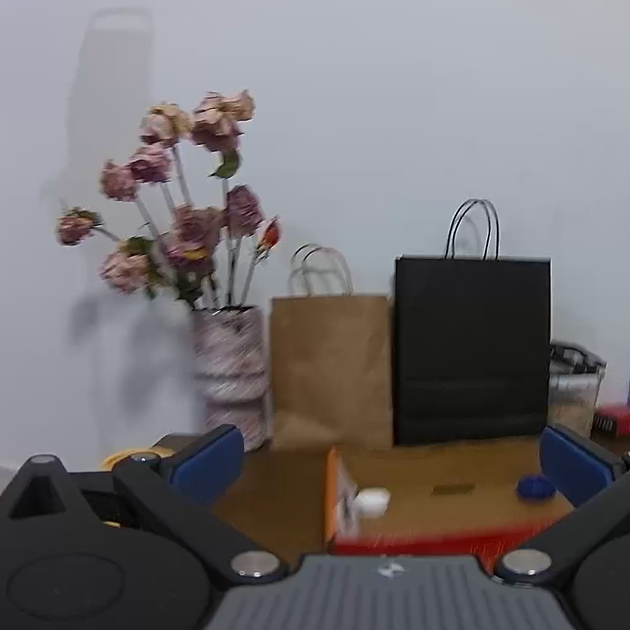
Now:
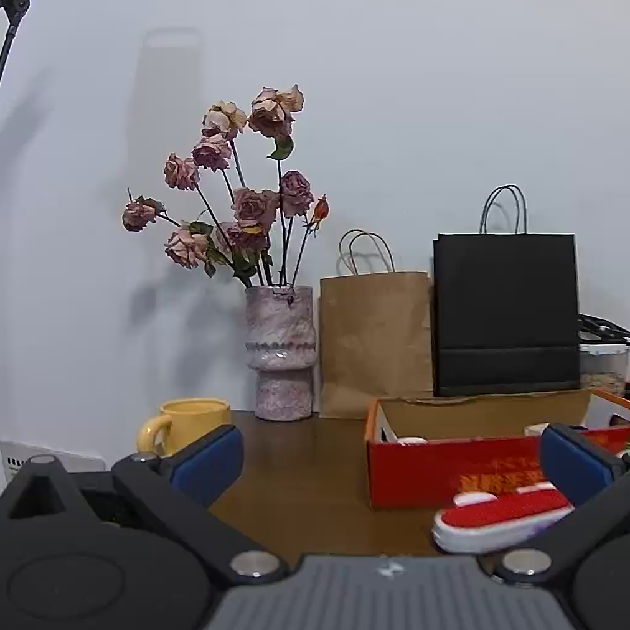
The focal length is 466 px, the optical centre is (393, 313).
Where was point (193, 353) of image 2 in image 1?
[138, 373]
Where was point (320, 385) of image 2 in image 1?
[272, 413]
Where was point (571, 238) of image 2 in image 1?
[547, 265]
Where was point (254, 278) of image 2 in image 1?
[199, 301]
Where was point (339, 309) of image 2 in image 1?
[292, 332]
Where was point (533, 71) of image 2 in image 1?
[514, 71]
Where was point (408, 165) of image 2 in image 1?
[370, 172]
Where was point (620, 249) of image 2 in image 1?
[595, 270]
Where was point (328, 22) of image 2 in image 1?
[289, 6]
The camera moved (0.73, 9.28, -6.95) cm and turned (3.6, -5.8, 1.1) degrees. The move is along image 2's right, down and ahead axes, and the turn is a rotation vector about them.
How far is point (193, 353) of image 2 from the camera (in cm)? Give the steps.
In image 1: (138, 373)
Lens distortion: too large to triangulate
Estimated depth ≈ 92.3 cm
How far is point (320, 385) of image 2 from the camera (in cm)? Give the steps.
In image 1: (272, 413)
Lens distortion: small
Without the rotation = (272, 413) rotated by (-3.6, 5.8, -1.1) degrees = (322, 444)
Parallax in y = 444 − 385 = 59 px
Pixels from centre = 444 − 313 = 131 px
Depth = (focal length × move down − pixels from centre × move ahead) ÷ parallax = (466 × 9.28 − 131 × (-6.95)) ÷ 59 = (4324.48 − (-910.45)) ÷ 59 = 5234.93 ÷ 59 = 88.7 cm
